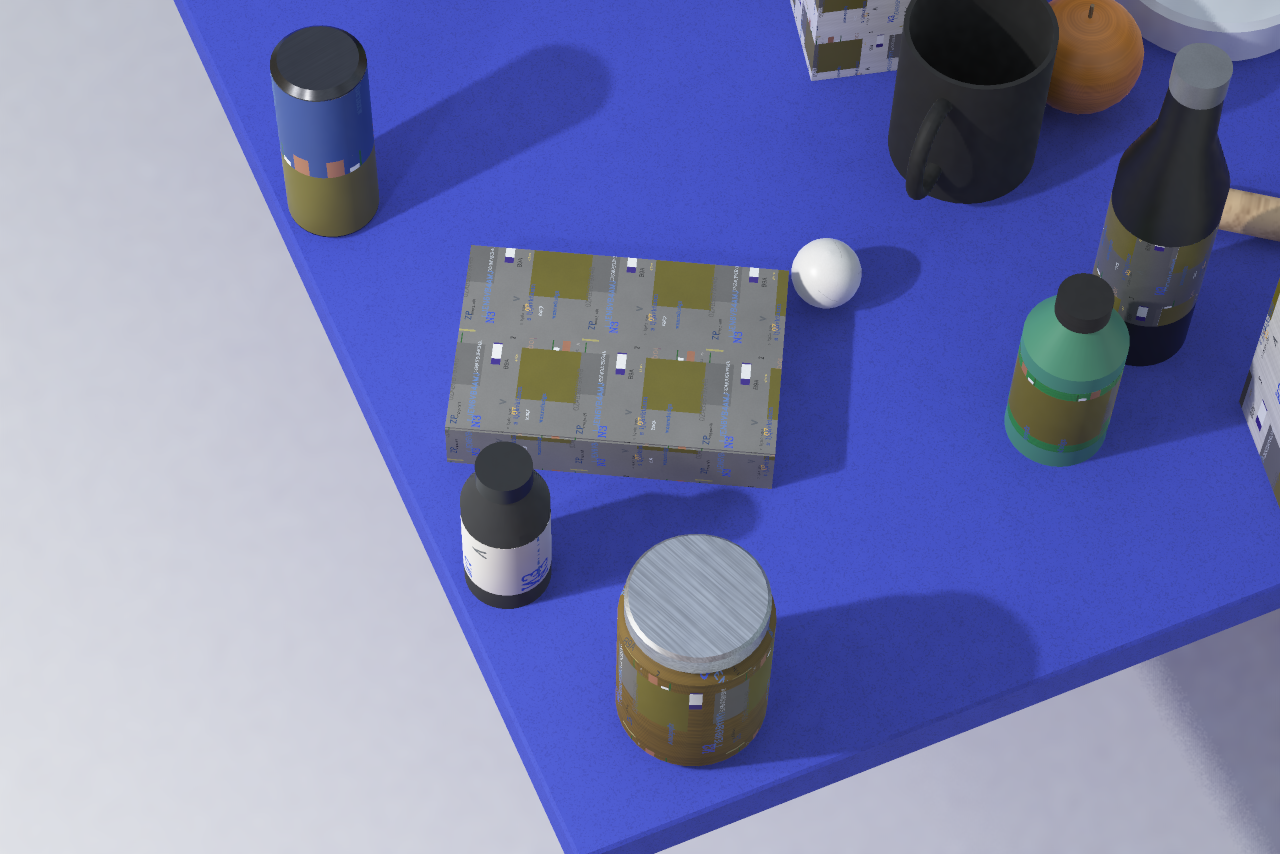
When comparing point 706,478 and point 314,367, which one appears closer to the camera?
point 706,478

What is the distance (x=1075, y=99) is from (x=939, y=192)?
9.7 centimetres

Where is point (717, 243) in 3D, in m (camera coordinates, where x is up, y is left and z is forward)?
(0.106, -0.045, 1.797)

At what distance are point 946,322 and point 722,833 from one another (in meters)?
0.653

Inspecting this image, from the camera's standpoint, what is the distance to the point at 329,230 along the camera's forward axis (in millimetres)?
1784

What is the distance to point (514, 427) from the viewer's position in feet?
5.532

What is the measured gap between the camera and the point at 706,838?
2.300 meters

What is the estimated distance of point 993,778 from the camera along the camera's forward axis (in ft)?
7.646

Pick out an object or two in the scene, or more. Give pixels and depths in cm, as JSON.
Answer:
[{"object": "book", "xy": [620, 365], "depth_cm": 170.9}, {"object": "ball", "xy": [826, 273], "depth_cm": 174.3}]

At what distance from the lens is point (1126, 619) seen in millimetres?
1668

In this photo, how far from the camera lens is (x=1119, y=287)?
1704 millimetres

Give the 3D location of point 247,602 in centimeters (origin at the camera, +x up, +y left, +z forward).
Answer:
(-13.6, 30.4, 240.1)

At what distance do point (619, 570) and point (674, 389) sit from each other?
0.344ft

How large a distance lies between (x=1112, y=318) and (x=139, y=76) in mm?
1260

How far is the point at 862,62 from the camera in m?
1.855

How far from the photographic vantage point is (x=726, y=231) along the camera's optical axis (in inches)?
70.95

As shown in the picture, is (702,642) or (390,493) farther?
(390,493)
